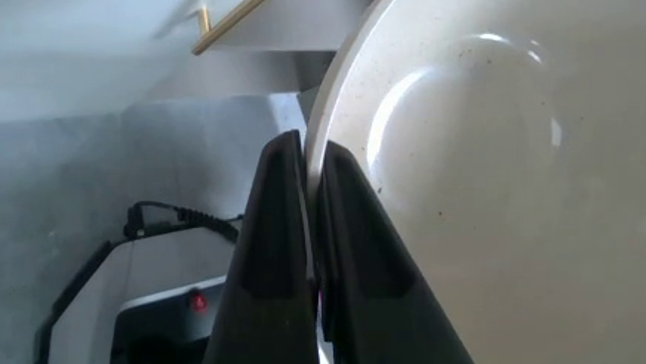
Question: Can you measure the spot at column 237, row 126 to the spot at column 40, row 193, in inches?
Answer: 15.2 in.

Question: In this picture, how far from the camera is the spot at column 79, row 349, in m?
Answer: 0.630 m.

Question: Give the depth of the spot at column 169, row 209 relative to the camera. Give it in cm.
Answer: 78.8 cm.

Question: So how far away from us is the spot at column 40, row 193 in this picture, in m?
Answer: 0.781 m.

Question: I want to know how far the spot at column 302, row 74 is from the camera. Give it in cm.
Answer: 98.7 cm.

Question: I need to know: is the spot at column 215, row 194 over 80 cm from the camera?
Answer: Yep.

